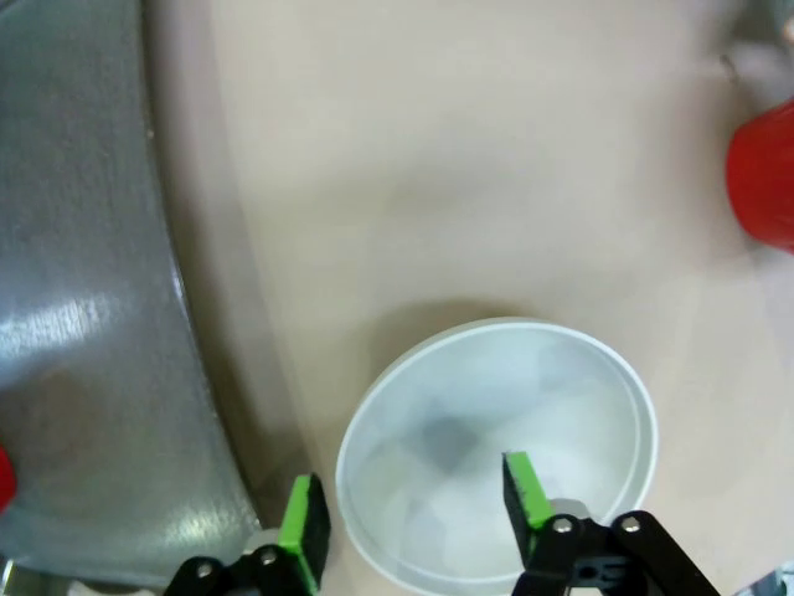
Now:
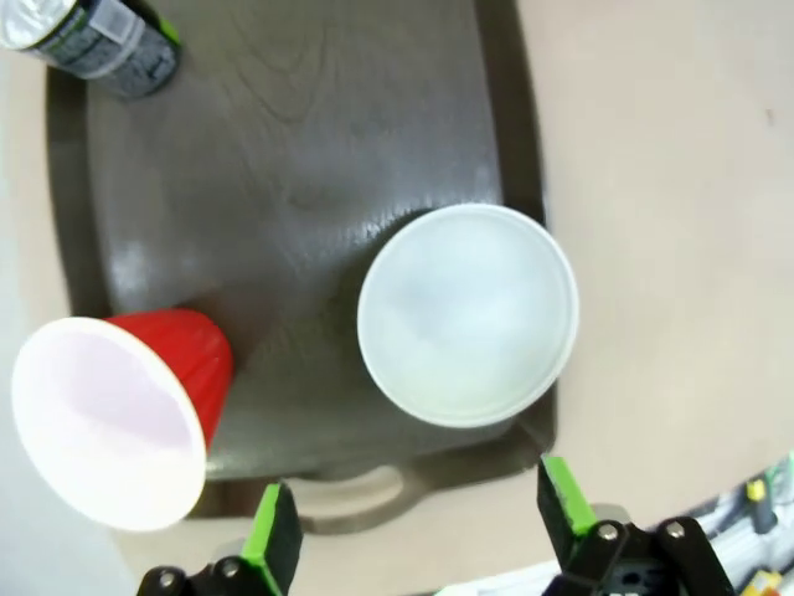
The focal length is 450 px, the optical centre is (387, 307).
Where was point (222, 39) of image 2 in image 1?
out of view
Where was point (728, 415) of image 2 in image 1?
[713, 525]
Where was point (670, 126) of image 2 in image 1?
[561, 79]
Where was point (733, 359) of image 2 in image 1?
[722, 456]
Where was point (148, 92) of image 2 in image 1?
out of view
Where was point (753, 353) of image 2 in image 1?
[759, 438]
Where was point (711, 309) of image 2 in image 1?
[676, 396]
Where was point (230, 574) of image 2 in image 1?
on the gripper
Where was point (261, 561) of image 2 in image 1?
on the gripper
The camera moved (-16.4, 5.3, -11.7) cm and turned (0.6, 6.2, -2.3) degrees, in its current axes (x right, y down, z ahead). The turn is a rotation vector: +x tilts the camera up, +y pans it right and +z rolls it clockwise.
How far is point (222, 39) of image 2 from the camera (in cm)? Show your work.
Same point in image 1: out of view, so can't triangulate
Depth by eye ≈ 21.4 cm
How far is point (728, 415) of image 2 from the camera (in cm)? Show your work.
Same point in image 1: (713, 525)
Lens distortion: too large to triangulate
Depth by eye ≈ 37.5 cm
